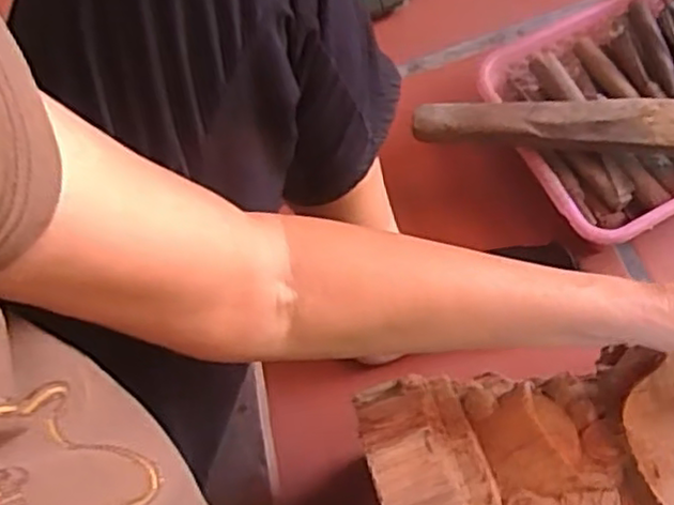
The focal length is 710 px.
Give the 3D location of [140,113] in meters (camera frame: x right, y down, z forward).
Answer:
(-0.085, -0.064, 0.373)

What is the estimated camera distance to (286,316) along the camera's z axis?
0.383m

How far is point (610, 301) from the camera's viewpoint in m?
0.373

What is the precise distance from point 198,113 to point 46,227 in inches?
4.87

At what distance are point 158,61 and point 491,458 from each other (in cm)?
28.2

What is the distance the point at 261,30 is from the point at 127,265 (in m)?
0.129

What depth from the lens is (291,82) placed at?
1.242ft

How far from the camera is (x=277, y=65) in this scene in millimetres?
368

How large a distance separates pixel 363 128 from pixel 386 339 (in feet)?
0.450

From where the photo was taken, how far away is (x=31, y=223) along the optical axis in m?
0.263

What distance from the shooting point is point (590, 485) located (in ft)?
1.323

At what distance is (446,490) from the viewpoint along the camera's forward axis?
15.94 inches

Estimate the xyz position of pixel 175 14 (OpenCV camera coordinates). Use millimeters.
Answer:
(-66, -106, 356)

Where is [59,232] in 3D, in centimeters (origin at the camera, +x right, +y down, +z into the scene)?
(-8.8, -0.6, 27.2)

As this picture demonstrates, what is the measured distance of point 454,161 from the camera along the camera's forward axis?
73.5 centimetres

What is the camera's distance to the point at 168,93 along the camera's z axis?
1.212 ft

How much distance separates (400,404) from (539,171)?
27.6 centimetres

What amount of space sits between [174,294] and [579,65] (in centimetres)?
53.1

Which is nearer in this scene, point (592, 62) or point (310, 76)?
point (310, 76)
